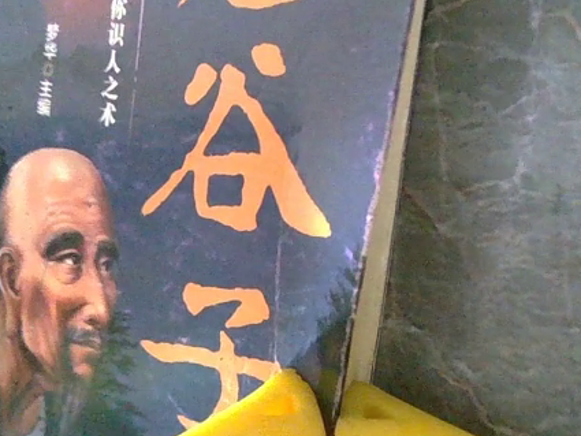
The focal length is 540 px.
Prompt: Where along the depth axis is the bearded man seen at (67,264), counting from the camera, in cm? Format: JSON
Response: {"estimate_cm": 12.1}

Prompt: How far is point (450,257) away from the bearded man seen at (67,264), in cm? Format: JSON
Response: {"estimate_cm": 8.3}

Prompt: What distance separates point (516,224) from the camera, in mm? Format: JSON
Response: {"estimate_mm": 77}

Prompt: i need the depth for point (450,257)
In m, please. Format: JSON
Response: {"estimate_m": 0.085}

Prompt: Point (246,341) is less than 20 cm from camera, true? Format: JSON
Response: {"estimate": true}

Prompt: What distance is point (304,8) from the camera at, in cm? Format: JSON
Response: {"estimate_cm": 8.9}

